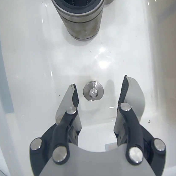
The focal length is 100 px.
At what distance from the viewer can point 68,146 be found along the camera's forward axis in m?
0.063

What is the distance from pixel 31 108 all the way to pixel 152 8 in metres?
0.254

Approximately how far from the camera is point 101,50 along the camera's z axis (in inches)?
6.31

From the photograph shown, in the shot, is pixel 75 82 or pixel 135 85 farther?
pixel 75 82

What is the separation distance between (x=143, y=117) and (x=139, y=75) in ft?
0.249

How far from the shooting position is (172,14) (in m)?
0.104

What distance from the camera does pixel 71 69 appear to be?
16.7 centimetres

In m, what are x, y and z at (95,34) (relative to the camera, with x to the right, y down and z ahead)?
(0.010, -0.081, 0.153)

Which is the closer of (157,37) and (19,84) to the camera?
(157,37)

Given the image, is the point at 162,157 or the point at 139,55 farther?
the point at 139,55

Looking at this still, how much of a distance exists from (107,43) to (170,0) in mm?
98

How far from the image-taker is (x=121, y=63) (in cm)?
16.1

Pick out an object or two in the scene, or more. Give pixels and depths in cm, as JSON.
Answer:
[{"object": "black-lined steel bearing", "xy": [80, 19], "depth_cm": 9.7}]

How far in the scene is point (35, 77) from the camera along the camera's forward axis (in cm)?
16.9

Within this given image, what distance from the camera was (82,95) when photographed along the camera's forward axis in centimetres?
17.3

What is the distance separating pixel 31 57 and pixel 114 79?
0.443 ft

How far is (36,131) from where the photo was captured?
0.609 ft

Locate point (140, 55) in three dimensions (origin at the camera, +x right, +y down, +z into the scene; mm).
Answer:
(86, -55, 157)
